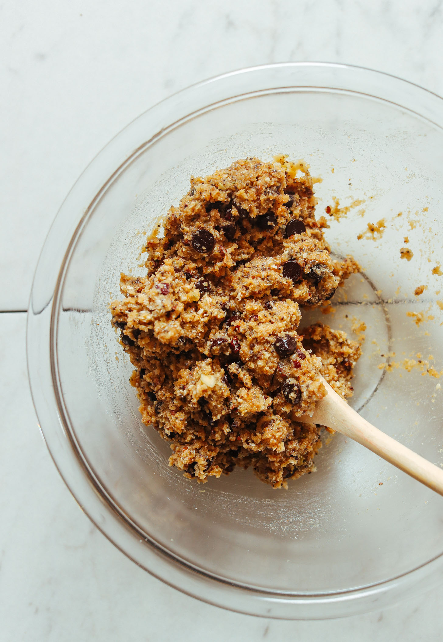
the trail mix cookie dough located at (236, 325) width estimate ... 0.119 m.
the trail mix cookie dough located at (236, 325) distance from viewpoint ... 0.295 m.
